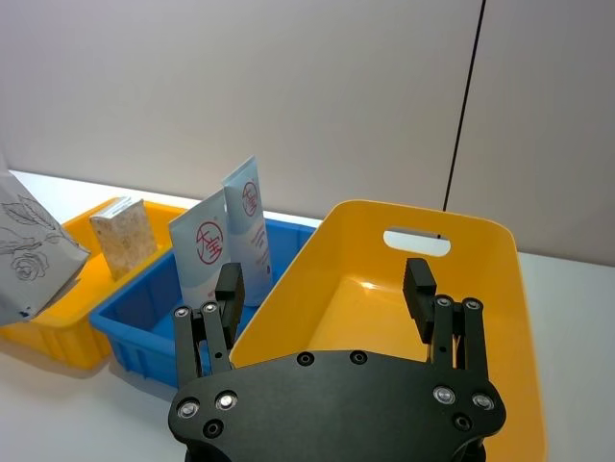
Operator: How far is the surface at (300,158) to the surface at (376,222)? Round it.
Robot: 9 inches.
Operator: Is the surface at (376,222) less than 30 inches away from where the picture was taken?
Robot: Yes.
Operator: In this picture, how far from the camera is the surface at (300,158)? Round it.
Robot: 25 inches.
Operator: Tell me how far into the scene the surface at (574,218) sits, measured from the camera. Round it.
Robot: 21 inches.
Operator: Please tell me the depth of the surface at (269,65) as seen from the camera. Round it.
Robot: 22 inches.
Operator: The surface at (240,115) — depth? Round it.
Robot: 24 inches.
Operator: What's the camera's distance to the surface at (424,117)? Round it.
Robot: 21 inches.
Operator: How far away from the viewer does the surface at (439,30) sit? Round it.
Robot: 19 inches.
